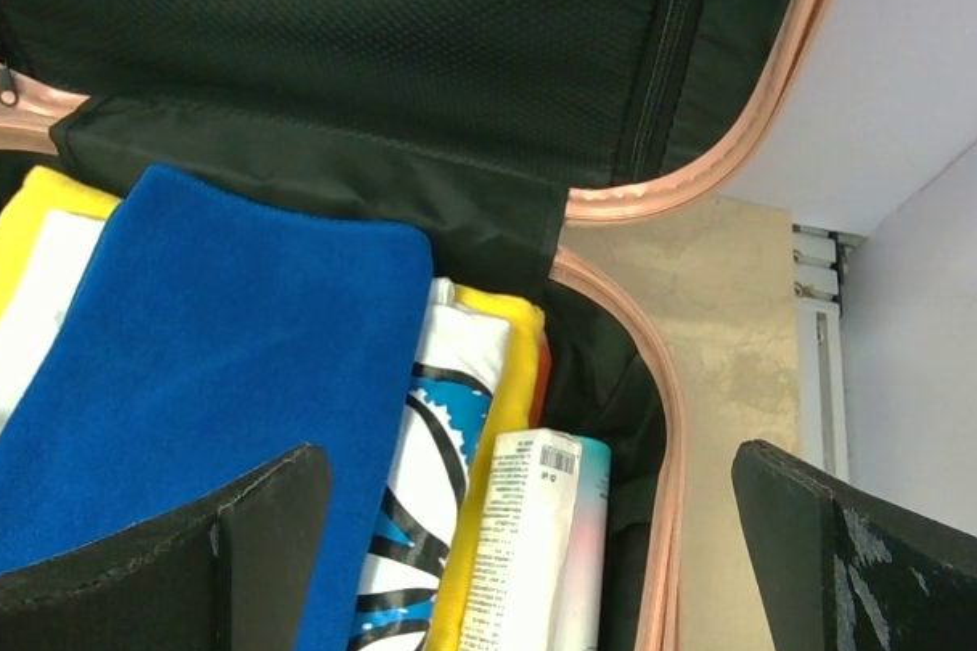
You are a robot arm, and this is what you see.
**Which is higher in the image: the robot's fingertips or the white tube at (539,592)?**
the robot's fingertips

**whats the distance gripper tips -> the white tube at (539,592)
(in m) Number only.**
0.158

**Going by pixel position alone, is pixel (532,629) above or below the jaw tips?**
below

